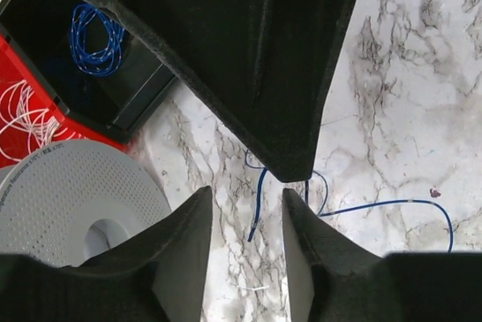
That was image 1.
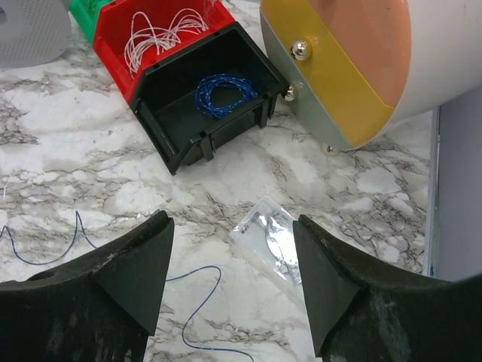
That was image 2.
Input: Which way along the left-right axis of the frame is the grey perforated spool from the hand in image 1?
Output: left
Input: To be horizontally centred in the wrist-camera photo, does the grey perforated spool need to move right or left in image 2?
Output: right
